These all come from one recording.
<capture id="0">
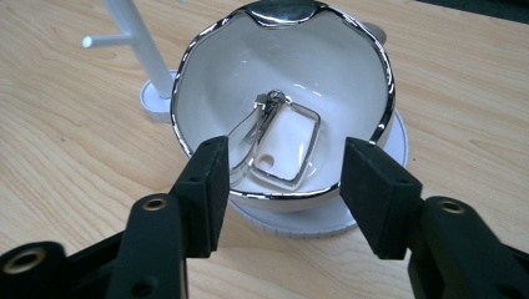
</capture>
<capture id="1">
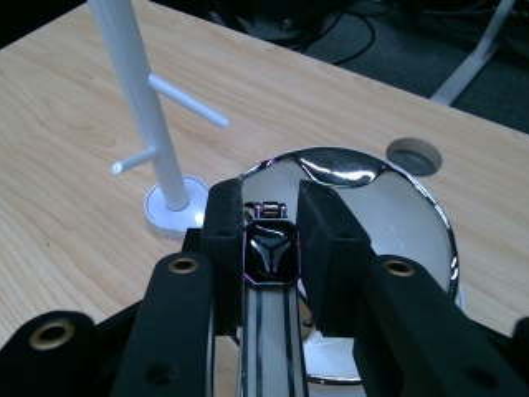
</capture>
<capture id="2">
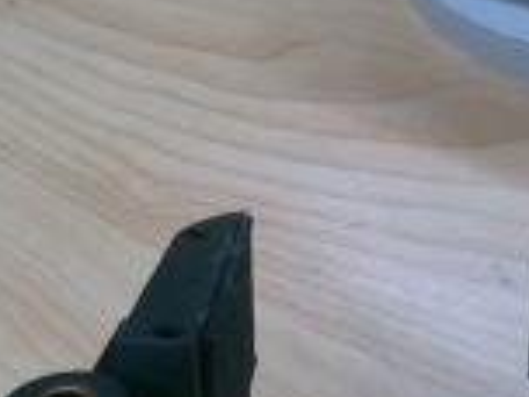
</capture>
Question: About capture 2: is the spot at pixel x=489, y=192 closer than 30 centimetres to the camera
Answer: yep

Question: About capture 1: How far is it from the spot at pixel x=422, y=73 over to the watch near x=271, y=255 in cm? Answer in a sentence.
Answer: In the real scene, the spot at pixel x=422, y=73 and the watch near x=271, y=255 are separated by 161.1 centimetres, point to point.

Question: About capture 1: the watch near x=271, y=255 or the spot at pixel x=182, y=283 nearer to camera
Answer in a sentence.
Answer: Comparing the watch near x=271, y=255 and the spot at pixel x=182, y=283, the smaller distance from the camera belongs to the spot at pixel x=182, y=283.

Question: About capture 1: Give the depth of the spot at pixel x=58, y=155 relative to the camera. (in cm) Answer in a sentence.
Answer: Looking through the camera, the spot at pixel x=58, y=155 is about 36.2 centimetres away.

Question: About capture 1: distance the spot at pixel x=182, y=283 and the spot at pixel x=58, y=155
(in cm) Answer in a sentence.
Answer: Measured in 3D, the distance from the spot at pixel x=182, y=283 to the spot at pixel x=58, y=155 is 36.2 centimetres.

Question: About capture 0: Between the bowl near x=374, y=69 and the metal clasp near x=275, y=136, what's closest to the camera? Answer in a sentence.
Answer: Comparing the bowl near x=374, y=69 with the metal clasp near x=275, y=136, the nearer to the camera is the bowl.

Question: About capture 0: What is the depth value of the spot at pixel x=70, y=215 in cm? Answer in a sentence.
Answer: The spot at pixel x=70, y=215 is at a depth of 23.3 centimetres.

